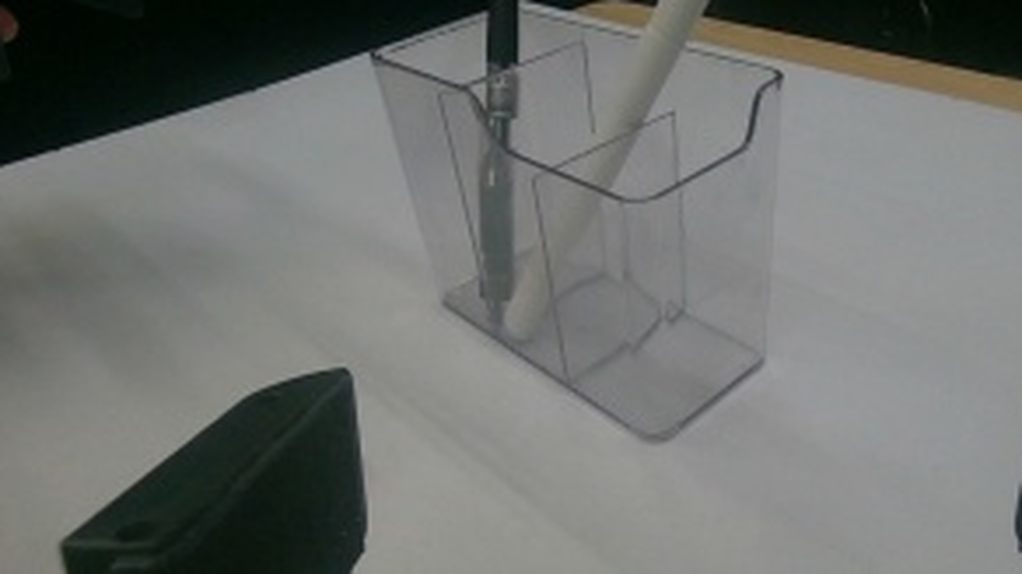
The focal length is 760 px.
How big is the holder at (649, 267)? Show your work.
True size ≈ 12.3 cm
Edges: (558, 380), (580, 24)
Apparent size = √((580 - 558)² + (380 - 24)²) = 357 px
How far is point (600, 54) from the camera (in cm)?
25.7
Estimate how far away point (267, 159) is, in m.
0.447
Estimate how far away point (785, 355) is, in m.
0.273
